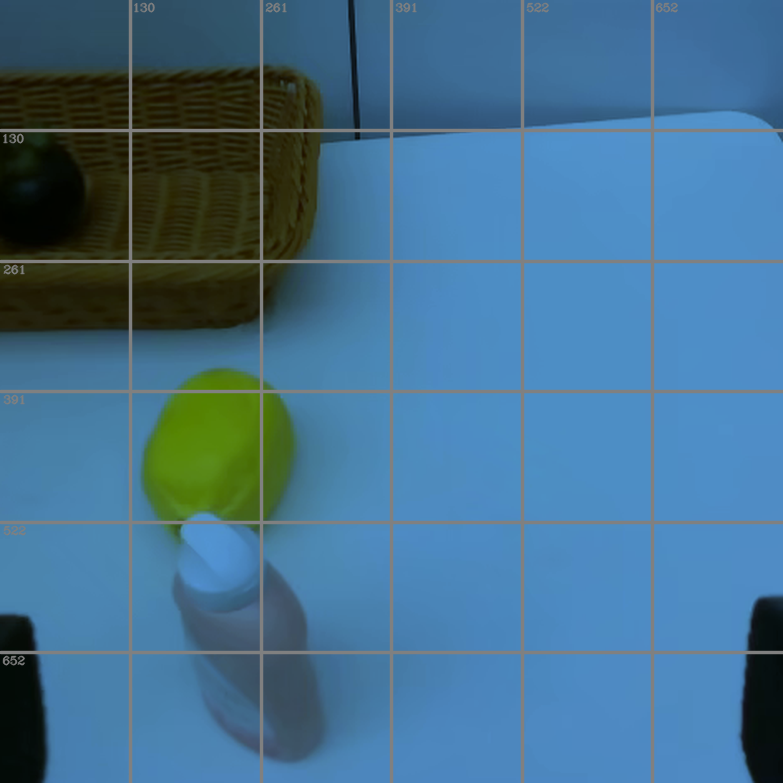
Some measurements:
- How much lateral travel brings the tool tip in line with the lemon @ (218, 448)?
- 56 mm to the left
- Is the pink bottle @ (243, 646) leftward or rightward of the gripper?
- left
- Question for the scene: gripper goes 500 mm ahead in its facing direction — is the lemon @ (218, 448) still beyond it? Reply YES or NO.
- NO
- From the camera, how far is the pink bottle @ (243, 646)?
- 332 mm
